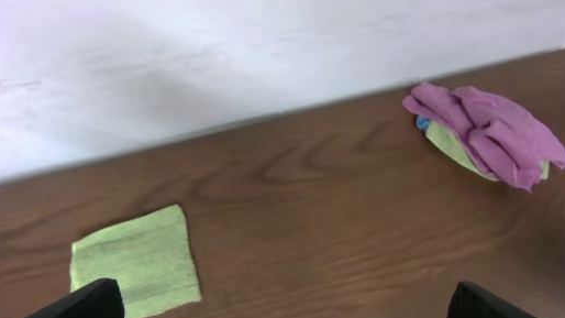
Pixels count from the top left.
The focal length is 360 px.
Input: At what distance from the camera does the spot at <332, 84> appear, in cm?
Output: 70.2 cm
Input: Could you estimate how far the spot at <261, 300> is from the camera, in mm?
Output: 506 mm
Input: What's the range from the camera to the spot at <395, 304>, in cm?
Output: 52.3 cm
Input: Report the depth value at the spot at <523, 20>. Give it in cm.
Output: 76.2 cm
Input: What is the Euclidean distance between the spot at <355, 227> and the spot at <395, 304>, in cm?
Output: 12.9 cm
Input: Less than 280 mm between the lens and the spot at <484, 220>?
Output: nope
